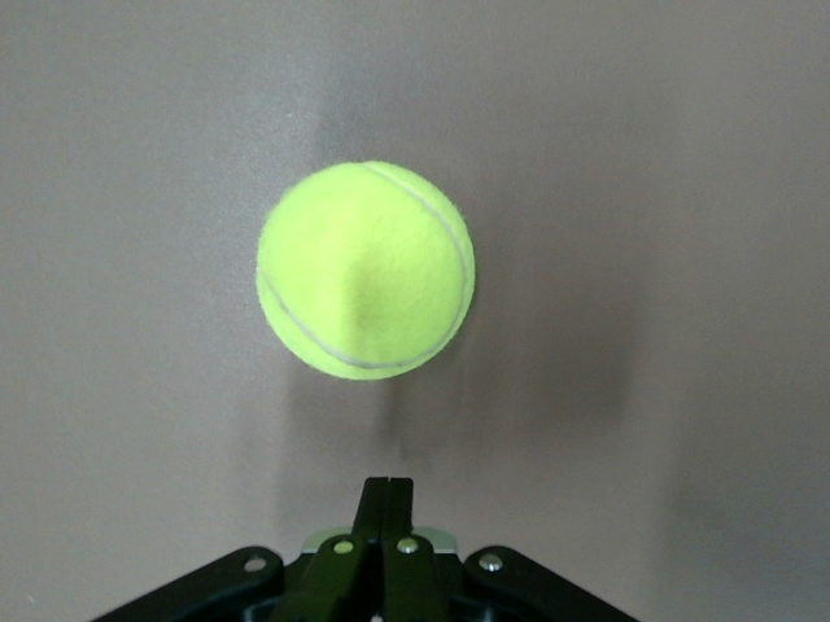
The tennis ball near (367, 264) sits 129 millimetres from the camera.
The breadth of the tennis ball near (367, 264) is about 61 millimetres.
